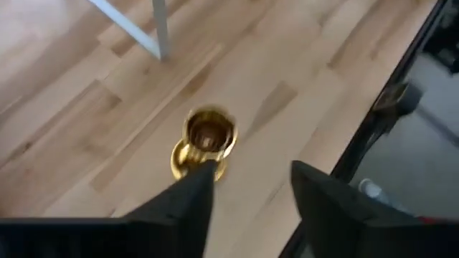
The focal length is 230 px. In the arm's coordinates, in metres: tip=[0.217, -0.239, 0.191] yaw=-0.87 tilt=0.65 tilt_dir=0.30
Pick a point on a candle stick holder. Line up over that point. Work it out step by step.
Candle stick holder: pixel (202, 144)
Where the gripper would land: (197, 182)
Gap right in the image ≈ 0.004 m
Gap up in the image ≈ 0.045 m
Image right, in the arm's axes = (cos(yaw), sin(yaw)) = (cos(-0.87), sin(-0.87)) = (0.645, -0.764)
Image up, in the arm's axes = (-sin(yaw), cos(yaw)) = (0.764, 0.645)
Move = gap right × image right + gap up × image up = 0.004 × (0.645, -0.764) + 0.045 × (0.764, 0.645) = (0.037, 0.026) m
Target = tip + move = (0.217, -0.239) + (0.037, 0.026) = (0.254, -0.213) m
Distance to move = √(0.037² + 0.026²) = 0.045 m
Already lined up (within 0.02 m)? 0.045 ≥ 0.02, so no
